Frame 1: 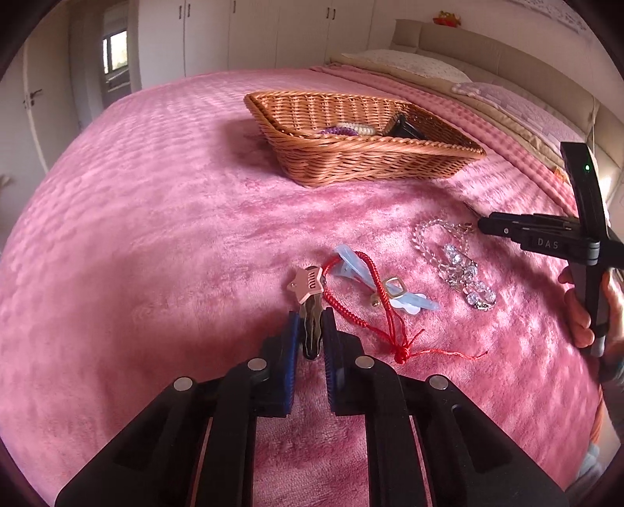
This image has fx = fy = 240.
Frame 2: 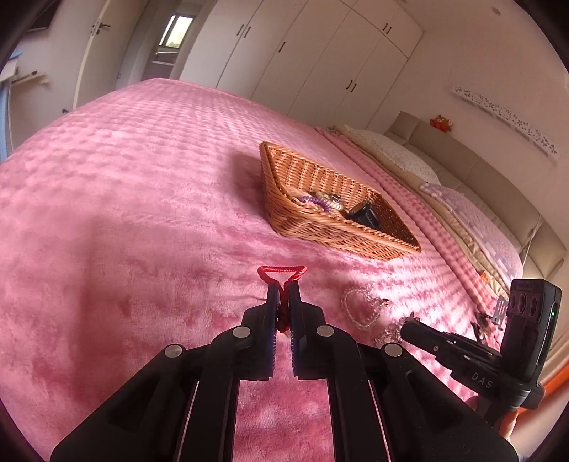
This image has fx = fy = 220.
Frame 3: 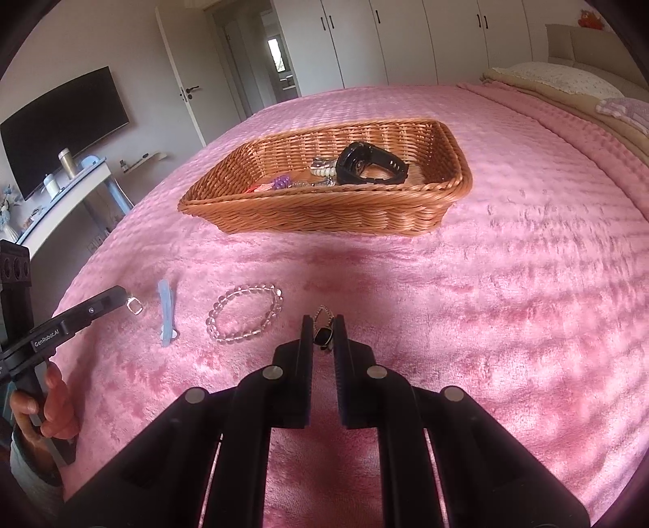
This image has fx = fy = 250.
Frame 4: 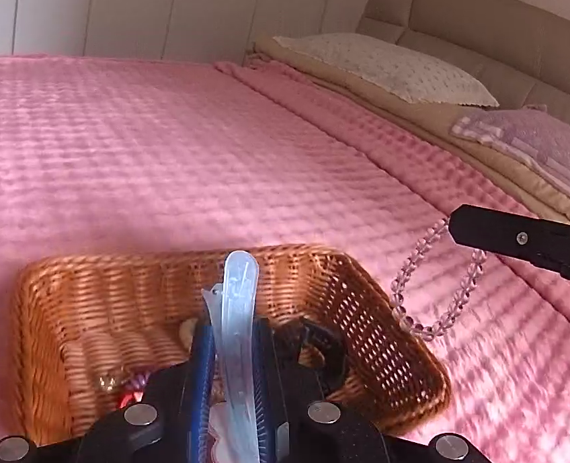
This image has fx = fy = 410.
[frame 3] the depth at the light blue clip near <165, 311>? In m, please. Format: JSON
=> {"answer_m": 0.202}
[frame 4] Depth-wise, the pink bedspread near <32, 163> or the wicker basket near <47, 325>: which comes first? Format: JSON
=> {"answer": "wicker basket"}
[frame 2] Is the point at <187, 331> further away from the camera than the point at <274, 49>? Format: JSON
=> {"answer": false}
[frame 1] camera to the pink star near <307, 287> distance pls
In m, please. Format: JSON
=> {"answer_m": 0.131}
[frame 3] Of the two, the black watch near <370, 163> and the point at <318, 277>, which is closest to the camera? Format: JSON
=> {"answer": "point at <318, 277>"}
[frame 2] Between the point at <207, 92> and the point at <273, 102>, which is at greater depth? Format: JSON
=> {"answer": "point at <273, 102>"}
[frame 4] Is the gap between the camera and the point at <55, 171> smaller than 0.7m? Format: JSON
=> {"answer": true}
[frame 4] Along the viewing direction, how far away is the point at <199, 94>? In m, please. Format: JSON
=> {"answer_m": 0.977}
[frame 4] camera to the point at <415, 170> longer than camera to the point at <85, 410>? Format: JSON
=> {"answer": true}
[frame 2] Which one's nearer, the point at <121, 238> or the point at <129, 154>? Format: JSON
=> {"answer": "point at <121, 238>"}
